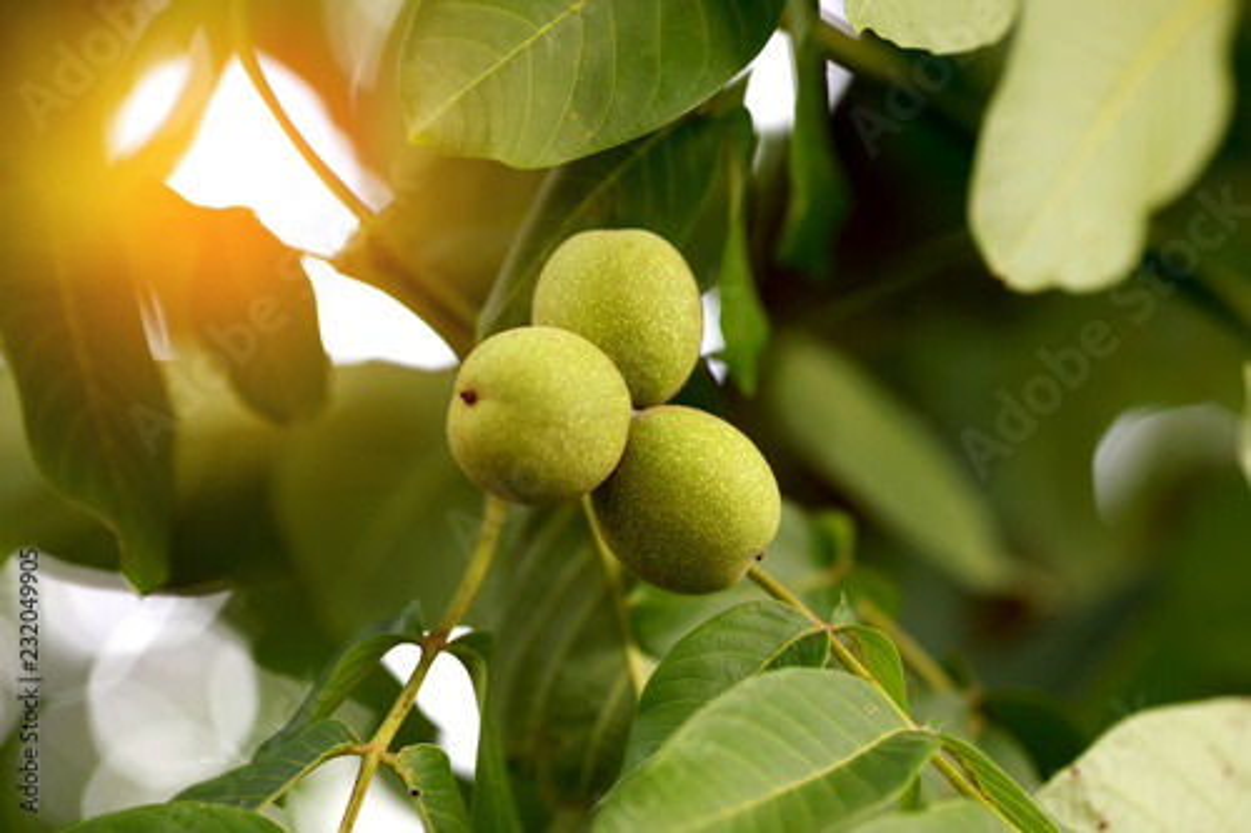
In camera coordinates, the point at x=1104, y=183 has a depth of fifty-two centimetres.
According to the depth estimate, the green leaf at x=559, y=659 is fifty-three centimetres from the camera.
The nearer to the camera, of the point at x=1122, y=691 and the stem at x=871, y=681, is the stem at x=871, y=681.
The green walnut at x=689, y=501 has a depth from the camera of forty centimetres.
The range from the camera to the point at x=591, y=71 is forty centimetres.
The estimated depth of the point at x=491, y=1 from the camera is thirty-nine centimetres.
